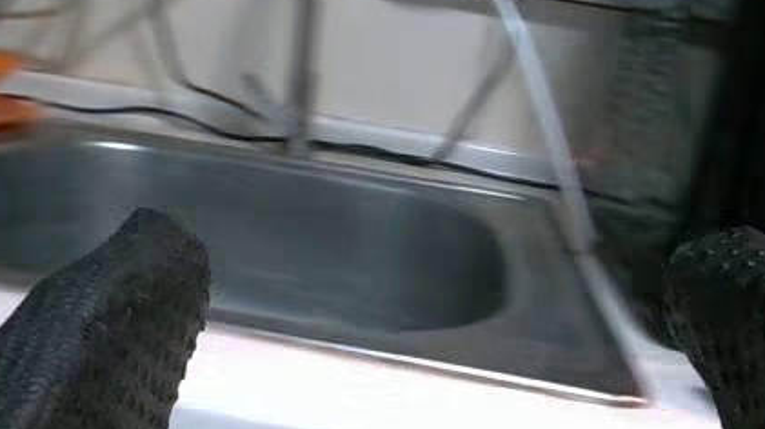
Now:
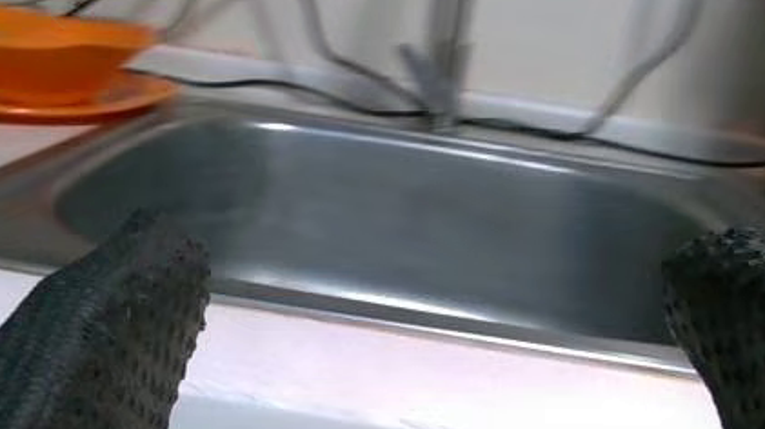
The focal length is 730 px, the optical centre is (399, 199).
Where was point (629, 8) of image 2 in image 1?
[476, 40]
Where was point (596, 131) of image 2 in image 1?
[448, 156]
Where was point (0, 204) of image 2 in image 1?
out of view
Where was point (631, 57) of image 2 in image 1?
[477, 87]
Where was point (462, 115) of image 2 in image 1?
[322, 140]
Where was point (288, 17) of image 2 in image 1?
[162, 49]
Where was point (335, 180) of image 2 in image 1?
[186, 198]
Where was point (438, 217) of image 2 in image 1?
[282, 233]
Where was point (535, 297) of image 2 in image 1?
[372, 310]
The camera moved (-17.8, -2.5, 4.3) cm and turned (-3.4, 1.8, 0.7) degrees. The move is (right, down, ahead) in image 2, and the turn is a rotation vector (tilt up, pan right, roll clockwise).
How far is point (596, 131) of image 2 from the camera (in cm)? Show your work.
In image 1: (448, 156)
Lens distortion: small
Corrected for the turn = (448, 156) rotated by (3.4, -1.8, -0.7) degrees = (424, 112)
Parallax in x = 424 − 596 = -172 px
Pixels from centre = 424 − 399 = 25 px
Depth = (focal length × move right − pixels from centre × move ahead) / parallax = (730 × (-17.8) − 25 × 4.3) / (-172) = (-12994 − 107.5) / (-172) = -13101.5 / (-172) = 76.2 cm
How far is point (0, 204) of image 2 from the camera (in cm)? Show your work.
In image 1: out of view, so can't triangulate
Estimated depth ≈ 38.0 cm
